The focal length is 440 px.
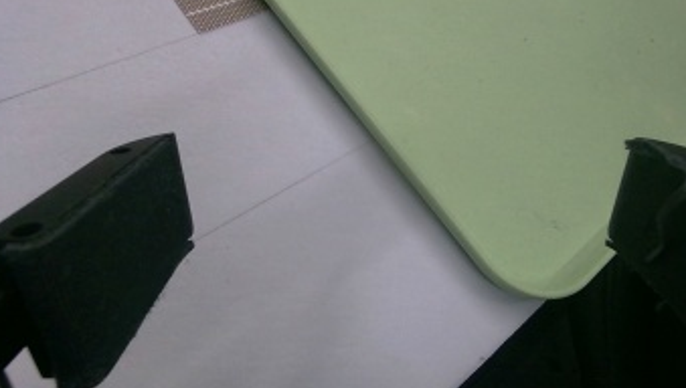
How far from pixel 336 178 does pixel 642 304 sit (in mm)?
162

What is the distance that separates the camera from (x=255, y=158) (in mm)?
197

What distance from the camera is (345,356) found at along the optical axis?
169mm

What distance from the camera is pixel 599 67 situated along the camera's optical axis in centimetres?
26.1

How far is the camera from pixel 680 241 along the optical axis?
67 millimetres

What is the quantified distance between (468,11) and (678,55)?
0.506 ft

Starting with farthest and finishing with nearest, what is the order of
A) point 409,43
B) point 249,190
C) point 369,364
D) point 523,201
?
point 409,43
point 523,201
point 249,190
point 369,364

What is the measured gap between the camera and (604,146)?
23.5 cm

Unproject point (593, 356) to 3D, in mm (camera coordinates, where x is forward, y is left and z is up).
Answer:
(194, -115, -75)

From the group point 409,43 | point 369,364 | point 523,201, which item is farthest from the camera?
point 409,43

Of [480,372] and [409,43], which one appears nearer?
[480,372]

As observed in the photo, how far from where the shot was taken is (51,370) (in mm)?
64

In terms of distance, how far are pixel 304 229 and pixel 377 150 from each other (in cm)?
5.4

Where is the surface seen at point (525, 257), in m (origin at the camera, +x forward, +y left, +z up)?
(0.198, -0.084, -0.029)

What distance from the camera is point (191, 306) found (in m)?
0.17

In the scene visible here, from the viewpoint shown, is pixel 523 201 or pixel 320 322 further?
pixel 523 201

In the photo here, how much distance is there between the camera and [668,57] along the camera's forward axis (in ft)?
0.91

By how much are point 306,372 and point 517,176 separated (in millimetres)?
136

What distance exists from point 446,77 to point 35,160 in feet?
0.63

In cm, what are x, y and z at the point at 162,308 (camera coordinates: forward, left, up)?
(16.5, 6.6, -4.2)

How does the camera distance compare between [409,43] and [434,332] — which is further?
[409,43]

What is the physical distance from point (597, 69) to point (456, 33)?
0.09 metres

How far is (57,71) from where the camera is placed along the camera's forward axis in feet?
0.64
